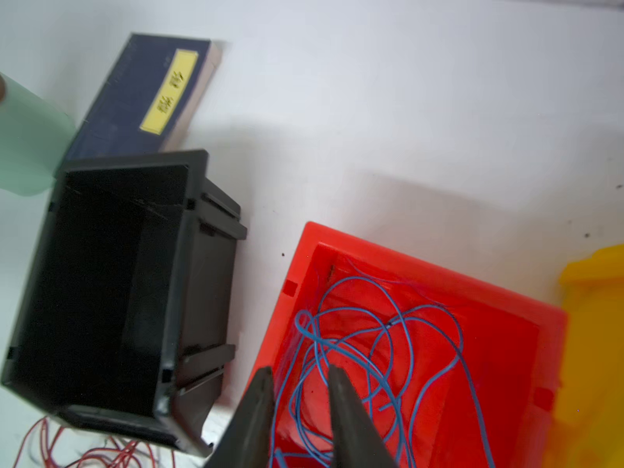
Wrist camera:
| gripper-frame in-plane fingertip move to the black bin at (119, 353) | Left 15.3 cm, down 10.1 cm |
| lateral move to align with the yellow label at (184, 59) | Left 12.1 cm |
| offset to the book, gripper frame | Left 16.3 cm, up 7.7 cm, forward 24.3 cm |
